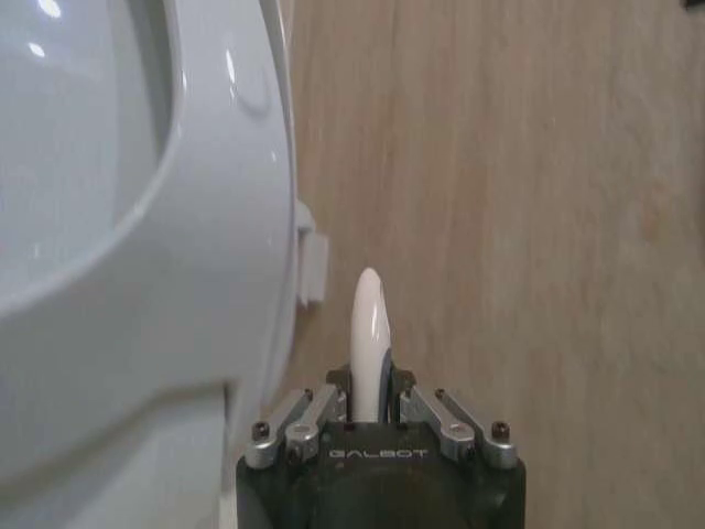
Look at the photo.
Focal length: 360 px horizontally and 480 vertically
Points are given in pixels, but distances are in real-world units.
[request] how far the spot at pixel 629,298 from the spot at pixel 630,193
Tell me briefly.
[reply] Roughly 0.087 m in a straight line.
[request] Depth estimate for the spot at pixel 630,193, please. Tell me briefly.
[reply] Roughly 0.394 m.
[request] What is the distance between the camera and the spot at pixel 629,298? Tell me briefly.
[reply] 0.387 m.
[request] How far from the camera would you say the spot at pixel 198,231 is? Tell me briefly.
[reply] 0.227 m from the camera.
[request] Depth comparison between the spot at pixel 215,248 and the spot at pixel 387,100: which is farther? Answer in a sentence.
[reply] It would be the spot at pixel 387,100.
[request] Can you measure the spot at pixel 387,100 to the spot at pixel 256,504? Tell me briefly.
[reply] Roughly 0.566 m in a straight line.
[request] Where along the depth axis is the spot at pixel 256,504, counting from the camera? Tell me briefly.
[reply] Approximately 0.110 m.
